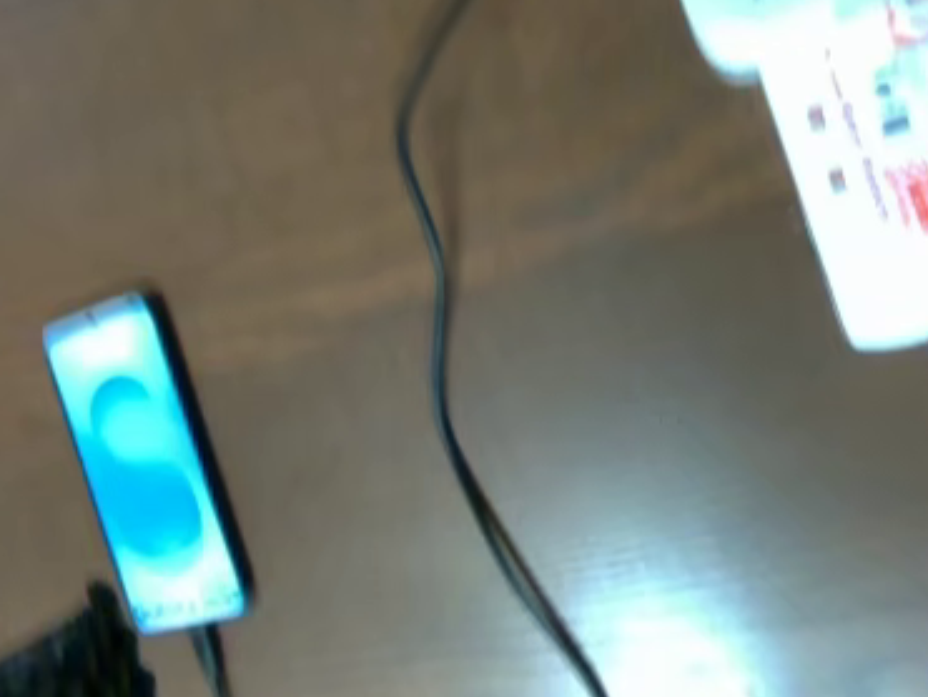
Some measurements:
Looking through the camera, the phone located at [119, 372] is about 397 mm away.
Along its longest axis, the phone located at [119, 372] measures 164 mm.
